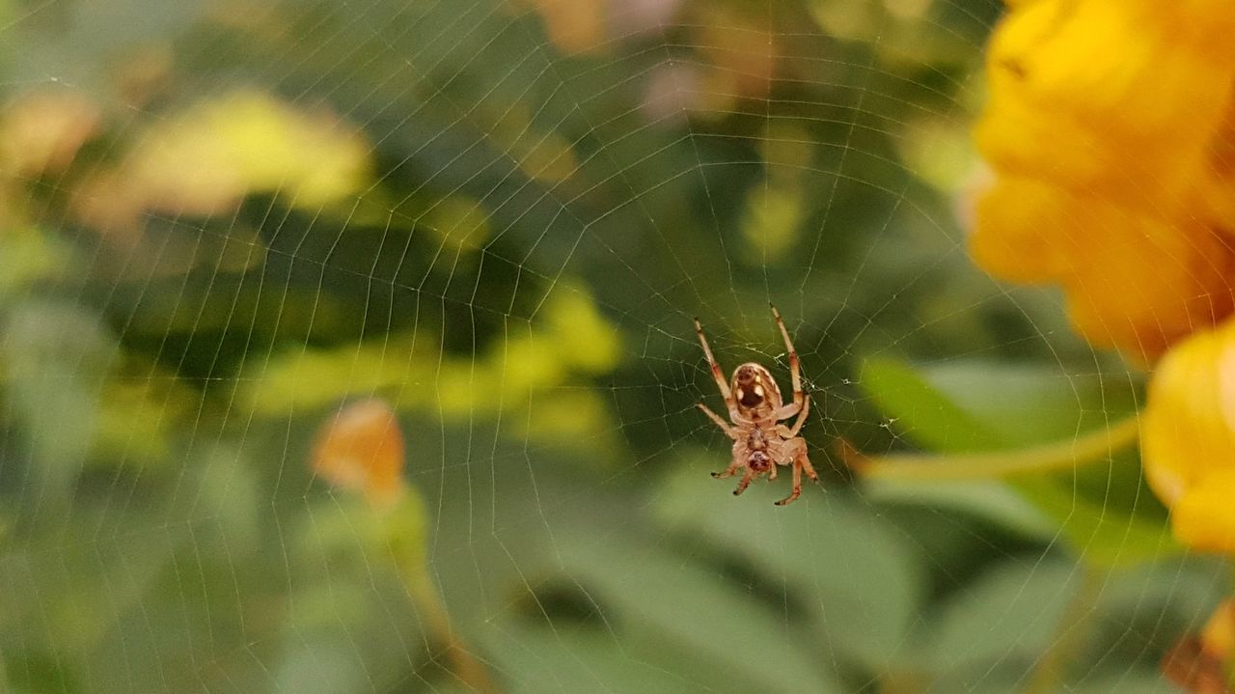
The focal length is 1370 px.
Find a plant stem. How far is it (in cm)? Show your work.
Pixel: (1000, 459)
Edge pixels: (856, 472), (1135, 440)
Span in the image = sqrt((1135 - 856)^2 + (472 - 440)^2) = 281 px
Actual span ≈ 2.7 cm
Depth = focal length * actual span / span in the image = 1370 * 2.7 / 281 = 13.2 cm
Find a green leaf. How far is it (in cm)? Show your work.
Pixel: (1029, 421)
Edge pixels: (868, 362), (1177, 547)
Span in the image = sqrt((1177 - 868)^2 + (547 - 362)^2) = 360 px
Actual span ≈ 3.4 cm
Depth = focal length * actual span / span in the image = 1370 * 3.4 / 360 = 12.9 cm
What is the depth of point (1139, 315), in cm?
12.1
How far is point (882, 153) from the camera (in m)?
0.142
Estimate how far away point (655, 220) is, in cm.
14.4
